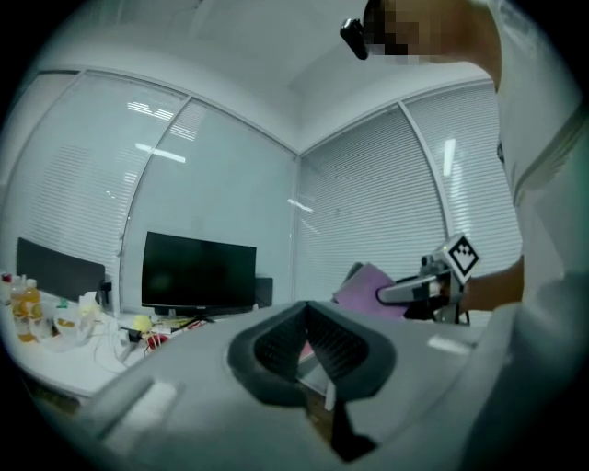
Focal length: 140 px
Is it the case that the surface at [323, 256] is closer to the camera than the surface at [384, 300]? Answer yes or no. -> No
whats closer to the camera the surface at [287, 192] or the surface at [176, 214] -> surface at [176, 214]
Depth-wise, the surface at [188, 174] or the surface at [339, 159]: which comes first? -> surface at [188, 174]
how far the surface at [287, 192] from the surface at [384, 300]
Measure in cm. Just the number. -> 141.7
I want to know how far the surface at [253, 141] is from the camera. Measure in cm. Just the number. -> 122.1
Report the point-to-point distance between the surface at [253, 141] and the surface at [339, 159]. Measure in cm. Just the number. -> 87.6
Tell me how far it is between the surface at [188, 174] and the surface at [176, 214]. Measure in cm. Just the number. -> 31.1
